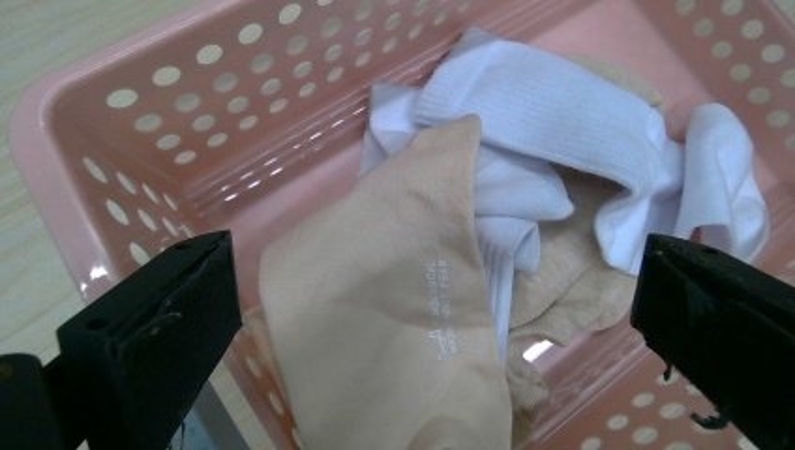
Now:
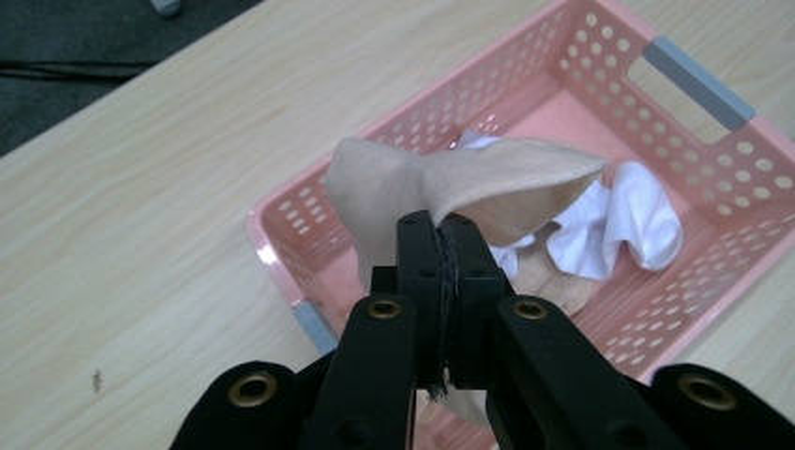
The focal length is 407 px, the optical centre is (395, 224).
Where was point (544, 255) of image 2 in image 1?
[581, 237]
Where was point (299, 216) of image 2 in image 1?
[165, 128]
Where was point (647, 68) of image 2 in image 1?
out of view
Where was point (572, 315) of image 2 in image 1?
[601, 331]
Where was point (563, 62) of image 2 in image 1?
out of view
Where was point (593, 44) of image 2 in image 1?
out of view
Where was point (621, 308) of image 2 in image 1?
hidden
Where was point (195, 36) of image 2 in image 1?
out of view
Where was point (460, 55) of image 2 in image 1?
out of view
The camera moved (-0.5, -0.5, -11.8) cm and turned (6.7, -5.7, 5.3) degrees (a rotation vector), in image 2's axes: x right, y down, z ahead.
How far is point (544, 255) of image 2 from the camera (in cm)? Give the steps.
Same point in image 1: (581, 237)
Lens distortion: small
Without the rotation = (581, 237) rotated by (-6.7, 5.7, -5.3) degrees = (637, 267)
Parallax in x = 637 - 544 = 93 px
Pixels from centre = 637 - 395 = 242 px
Depth = (focal length · move right - pixels from centre · move ahead) / parallax = (407 · (-0.5) - 242 · (-11.8)) / 93 = (-203.5 - (-2855.6)) / 93 = 2652.1 / 93 = 28.5 cm
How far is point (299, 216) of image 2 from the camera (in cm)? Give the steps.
Same point in image 1: (165, 128)
Lens distortion: small
Without the rotation = (165, 128) rotated by (-6.7, 5.7, -5.3) degrees = (214, 199)
Parallax in x = 214 - 299 = -85 px
Pixels from centre = 214 - 395 = -181 px
Depth = (focal length · move right - pixels from centre · move ahead) / parallax = (407 · (-0.5) - (-181) · (-11.8)) / (-85) = (-203.5 - 2135.8) / (-85) = -2339.3 / (-85) = 27.5 cm
